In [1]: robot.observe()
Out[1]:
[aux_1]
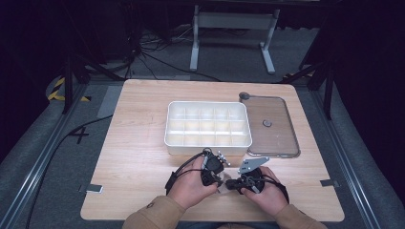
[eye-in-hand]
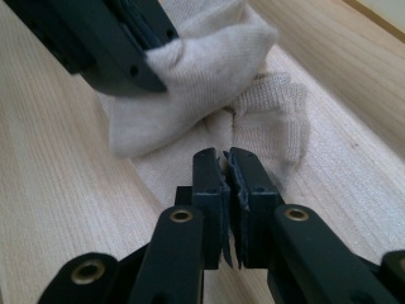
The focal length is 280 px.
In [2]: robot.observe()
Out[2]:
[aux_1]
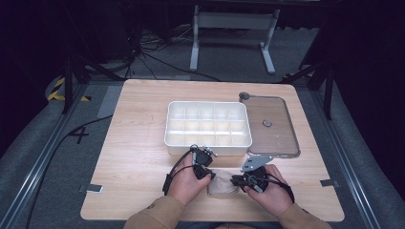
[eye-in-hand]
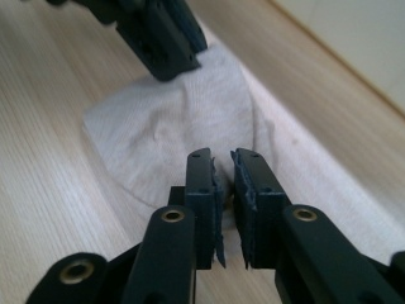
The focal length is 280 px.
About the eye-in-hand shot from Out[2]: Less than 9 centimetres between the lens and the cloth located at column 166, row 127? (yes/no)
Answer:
No
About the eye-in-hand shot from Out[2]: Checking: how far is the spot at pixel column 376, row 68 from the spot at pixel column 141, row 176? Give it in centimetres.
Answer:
13 centimetres
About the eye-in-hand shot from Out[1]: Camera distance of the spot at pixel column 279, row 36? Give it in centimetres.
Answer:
15 centimetres
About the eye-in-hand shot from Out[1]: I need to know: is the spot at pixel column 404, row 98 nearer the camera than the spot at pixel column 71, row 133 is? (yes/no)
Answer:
Yes
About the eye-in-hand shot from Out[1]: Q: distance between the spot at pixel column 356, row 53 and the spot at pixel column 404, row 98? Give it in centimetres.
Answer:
3 centimetres
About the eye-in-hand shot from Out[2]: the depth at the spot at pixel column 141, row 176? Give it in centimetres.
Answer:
11 centimetres
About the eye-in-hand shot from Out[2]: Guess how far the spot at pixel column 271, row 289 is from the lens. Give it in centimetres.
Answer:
12 centimetres
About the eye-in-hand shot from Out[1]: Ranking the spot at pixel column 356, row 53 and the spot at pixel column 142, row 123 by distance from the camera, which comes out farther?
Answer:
The spot at pixel column 356, row 53
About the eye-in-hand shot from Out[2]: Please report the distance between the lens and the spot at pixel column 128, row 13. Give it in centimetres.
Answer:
11 centimetres
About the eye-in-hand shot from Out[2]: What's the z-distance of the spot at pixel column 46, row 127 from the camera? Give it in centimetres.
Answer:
16 centimetres
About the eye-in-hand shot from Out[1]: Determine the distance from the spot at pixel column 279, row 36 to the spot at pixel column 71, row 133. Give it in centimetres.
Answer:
12 centimetres
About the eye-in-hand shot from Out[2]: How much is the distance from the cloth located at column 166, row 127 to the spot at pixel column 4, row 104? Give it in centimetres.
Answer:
11 centimetres
